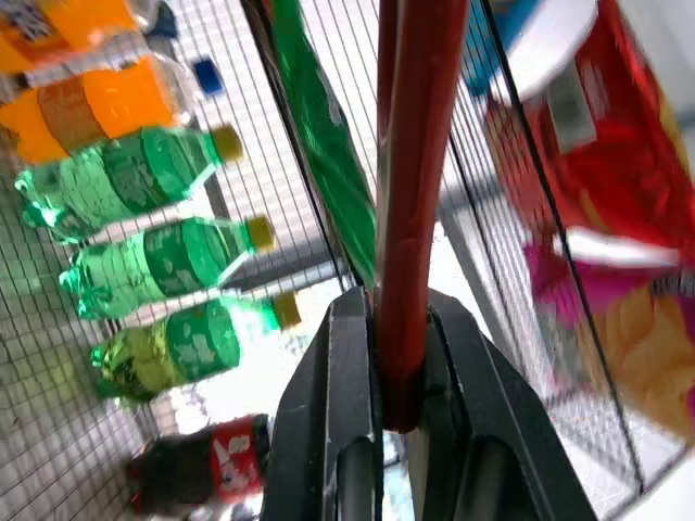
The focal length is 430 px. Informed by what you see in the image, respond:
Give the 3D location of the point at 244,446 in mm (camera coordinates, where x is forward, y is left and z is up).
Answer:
(332, 75, -144)

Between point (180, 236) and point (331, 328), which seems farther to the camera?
point (180, 236)

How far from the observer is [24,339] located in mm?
259

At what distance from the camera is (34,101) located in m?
0.30

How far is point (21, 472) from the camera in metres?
0.22

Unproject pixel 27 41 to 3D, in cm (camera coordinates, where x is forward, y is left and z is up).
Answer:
(29.4, 21.8, 15.3)

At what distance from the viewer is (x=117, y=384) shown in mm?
325

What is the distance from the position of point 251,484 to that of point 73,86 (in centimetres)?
32.6

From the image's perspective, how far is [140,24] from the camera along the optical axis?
0.33m

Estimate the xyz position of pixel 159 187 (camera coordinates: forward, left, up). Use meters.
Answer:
(0.311, 0.133, 0.054)

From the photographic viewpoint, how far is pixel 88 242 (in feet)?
1.10

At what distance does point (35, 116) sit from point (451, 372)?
35.3 cm

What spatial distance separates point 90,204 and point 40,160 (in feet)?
0.17

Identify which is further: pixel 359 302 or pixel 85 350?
pixel 85 350

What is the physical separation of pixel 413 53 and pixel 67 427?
31.7 centimetres

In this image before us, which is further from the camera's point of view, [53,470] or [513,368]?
[53,470]

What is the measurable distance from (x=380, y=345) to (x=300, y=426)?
1.7 cm

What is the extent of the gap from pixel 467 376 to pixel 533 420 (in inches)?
0.43

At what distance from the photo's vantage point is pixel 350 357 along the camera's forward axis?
70 millimetres

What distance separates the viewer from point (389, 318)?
2.51 inches

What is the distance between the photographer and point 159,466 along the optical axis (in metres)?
0.34
